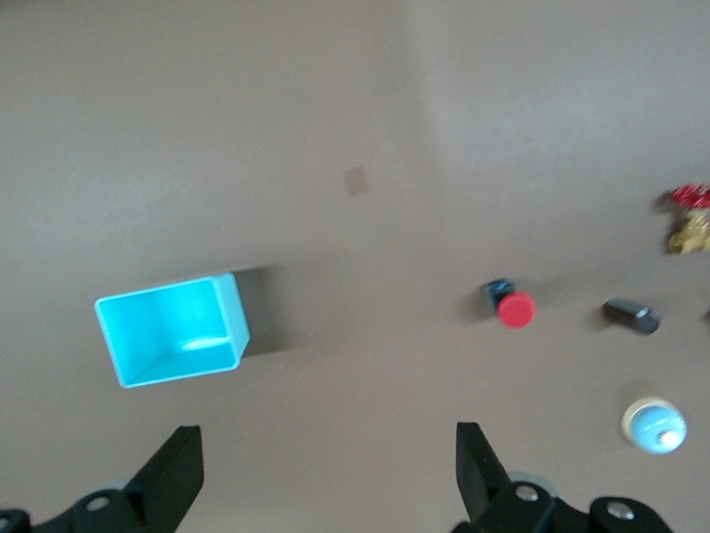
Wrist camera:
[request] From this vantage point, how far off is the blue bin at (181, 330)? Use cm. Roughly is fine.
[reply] 55
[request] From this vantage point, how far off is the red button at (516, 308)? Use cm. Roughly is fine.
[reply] 45
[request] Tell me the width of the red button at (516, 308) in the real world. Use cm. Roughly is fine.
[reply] 4
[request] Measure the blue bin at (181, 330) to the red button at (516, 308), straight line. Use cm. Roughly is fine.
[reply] 41
